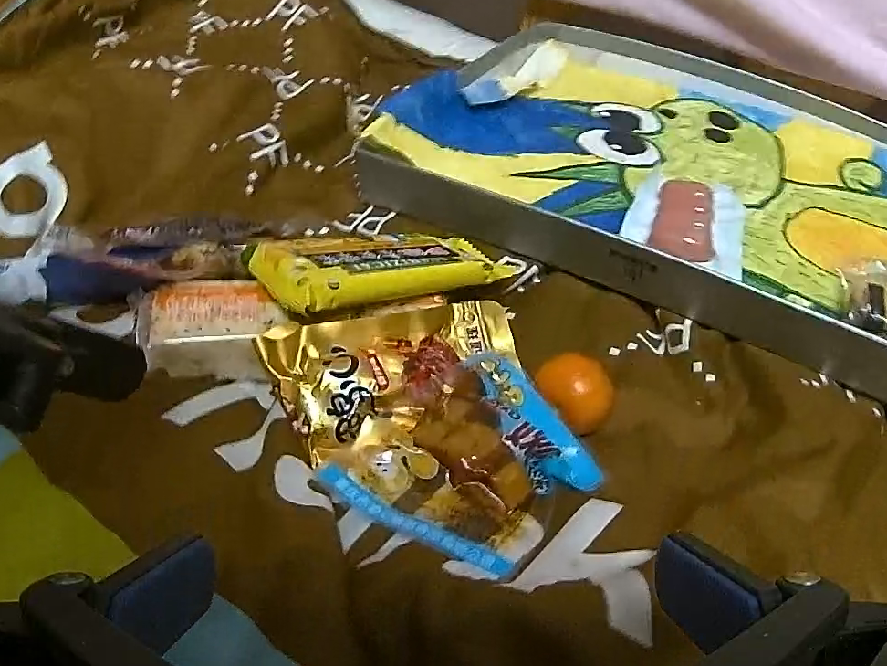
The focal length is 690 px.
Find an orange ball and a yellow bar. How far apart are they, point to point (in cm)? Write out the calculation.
Orange ball: pixel (576, 390), depth ~ 25.9 cm
Yellow bar: pixel (369, 274), depth ~ 26.1 cm
Gap in the image plane ~ 9.1 cm
Depth gap = 26.1 - 25.9 = 0.2 cm
Distance = sqrt(gap in the image plane**2 + depth gap**2) = sqrt(9.1**2 + 0.2**2) = 9.1 cm
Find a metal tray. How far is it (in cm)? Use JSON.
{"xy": [519, 237], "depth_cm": 33.4}
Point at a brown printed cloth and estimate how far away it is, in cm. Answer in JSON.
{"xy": [793, 475], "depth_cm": 21.3}
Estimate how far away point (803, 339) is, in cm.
27.0
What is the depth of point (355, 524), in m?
0.21
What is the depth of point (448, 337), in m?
0.27
